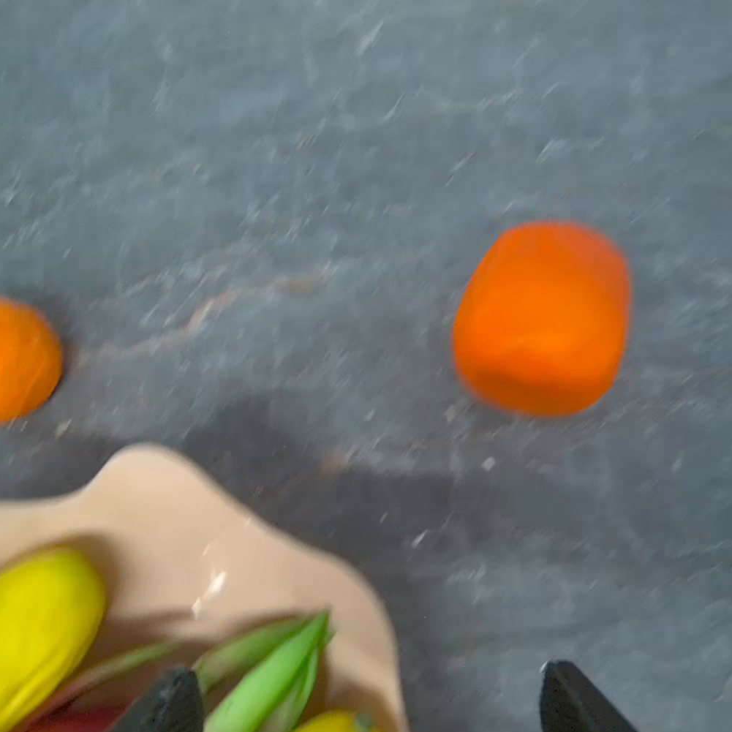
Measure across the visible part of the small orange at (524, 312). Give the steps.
Physical size ≈ 6.4 cm
Edge pixels: (463, 297), (626, 337)
Size in the image = √((626 − 463)² + (337 − 297)²) = 168 px
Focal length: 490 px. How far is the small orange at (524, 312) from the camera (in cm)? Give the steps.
Distance from the camera = focal length × physical size / size in the image = 490 × 6.4 / 168 = 18.7 cm
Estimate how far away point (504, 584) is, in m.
0.225
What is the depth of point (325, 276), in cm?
27.7
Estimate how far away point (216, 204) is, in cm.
29.9
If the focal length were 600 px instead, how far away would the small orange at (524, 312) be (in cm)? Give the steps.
Distance from the camera = focal length × physical size / size in the image = 600 × 6.4 / 168 = 22.9 cm
